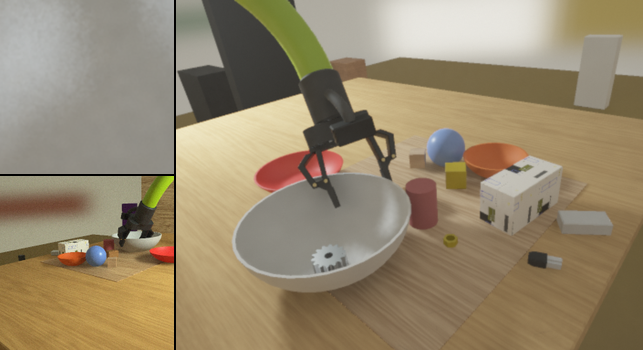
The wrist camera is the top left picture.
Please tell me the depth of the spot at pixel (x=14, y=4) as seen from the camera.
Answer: 107 mm
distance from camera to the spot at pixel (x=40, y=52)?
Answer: 111 mm
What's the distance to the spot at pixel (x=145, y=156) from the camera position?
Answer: 117 mm
